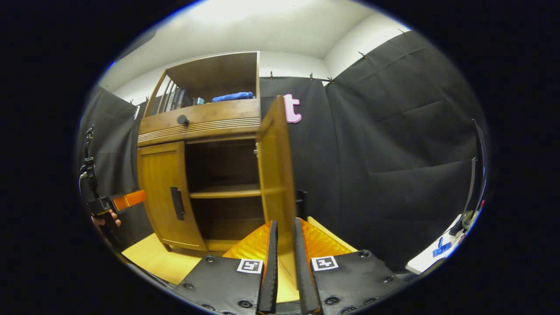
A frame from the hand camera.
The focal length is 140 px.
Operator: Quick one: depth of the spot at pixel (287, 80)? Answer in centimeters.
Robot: 112.3 cm
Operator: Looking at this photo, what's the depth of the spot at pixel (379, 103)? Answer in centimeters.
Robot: 71.1 cm
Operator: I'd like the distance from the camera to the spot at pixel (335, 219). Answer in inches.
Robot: 41.9 in
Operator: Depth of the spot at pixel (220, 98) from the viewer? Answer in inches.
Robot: 18.4 in
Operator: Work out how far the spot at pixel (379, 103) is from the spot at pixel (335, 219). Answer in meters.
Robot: 1.111 m
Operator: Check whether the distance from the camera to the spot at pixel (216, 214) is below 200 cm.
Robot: Yes
